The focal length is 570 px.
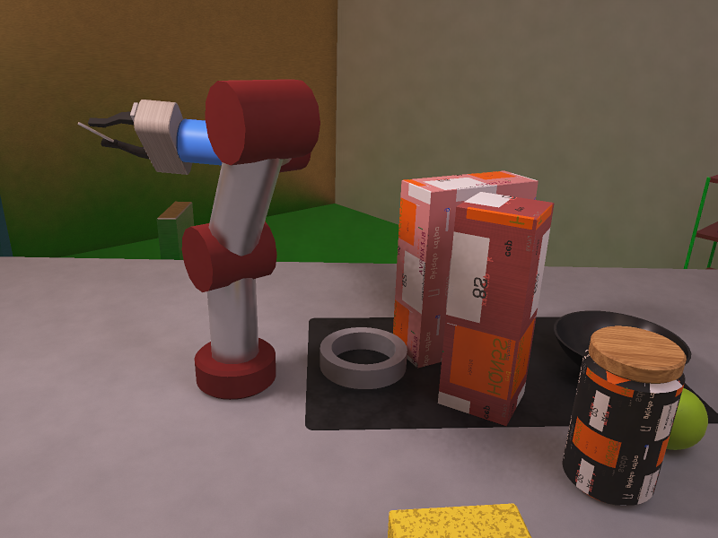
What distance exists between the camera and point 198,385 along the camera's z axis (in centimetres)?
61.9

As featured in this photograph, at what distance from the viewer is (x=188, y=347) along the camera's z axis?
27.93 inches

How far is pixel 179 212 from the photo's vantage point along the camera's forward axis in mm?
2265

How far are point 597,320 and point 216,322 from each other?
483mm

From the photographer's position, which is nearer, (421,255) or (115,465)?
(115,465)

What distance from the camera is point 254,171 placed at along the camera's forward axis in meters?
0.492

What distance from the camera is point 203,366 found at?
1.988 ft

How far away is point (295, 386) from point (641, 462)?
1.138 feet

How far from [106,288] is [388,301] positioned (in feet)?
1.409

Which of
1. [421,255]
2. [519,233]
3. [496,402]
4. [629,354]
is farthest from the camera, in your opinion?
[421,255]

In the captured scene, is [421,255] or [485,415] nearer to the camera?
[485,415]

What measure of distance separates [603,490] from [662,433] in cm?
7.0

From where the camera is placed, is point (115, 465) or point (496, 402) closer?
point (115, 465)

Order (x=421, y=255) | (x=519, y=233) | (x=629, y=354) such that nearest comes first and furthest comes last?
(x=629, y=354), (x=519, y=233), (x=421, y=255)

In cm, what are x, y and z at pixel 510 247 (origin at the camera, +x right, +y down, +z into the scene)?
(13.7, -2.0, 51.7)

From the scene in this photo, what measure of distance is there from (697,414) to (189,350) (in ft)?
1.810

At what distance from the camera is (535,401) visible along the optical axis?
0.621m

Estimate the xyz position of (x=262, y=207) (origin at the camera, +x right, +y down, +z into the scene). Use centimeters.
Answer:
(-9.0, -5.7, 52.9)

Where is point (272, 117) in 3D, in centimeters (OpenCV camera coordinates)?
(-6.9, -12.2, 45.6)

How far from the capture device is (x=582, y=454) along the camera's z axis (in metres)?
0.483

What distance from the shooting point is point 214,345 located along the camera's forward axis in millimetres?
610

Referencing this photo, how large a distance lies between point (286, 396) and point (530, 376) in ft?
0.934

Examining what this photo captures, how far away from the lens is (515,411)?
1.978 ft
